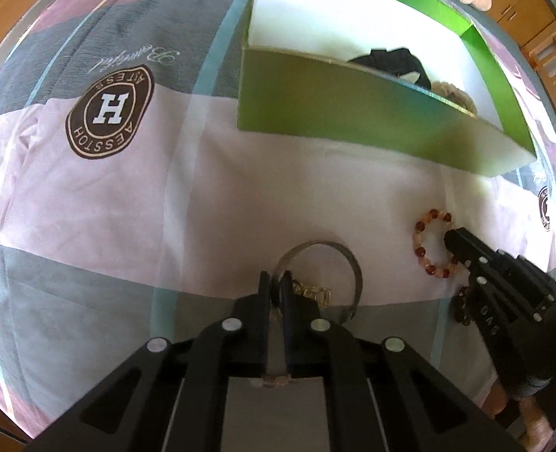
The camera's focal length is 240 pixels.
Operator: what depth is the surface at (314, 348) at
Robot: The surface at (314, 348) lies at roughly 7.1 cm from the camera.
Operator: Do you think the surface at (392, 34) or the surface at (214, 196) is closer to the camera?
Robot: Checking the surface at (392, 34) against the surface at (214, 196), the one with less depth is the surface at (214, 196).
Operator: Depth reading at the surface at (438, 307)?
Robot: Measured from the camera, the surface at (438, 307) is 15.7 cm away.
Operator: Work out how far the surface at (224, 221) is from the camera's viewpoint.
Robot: The camera is separated from the surface at (224, 221) by 13.7 cm.
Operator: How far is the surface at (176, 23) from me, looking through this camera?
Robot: From the lens, the surface at (176, 23) is about 14.8 cm away.
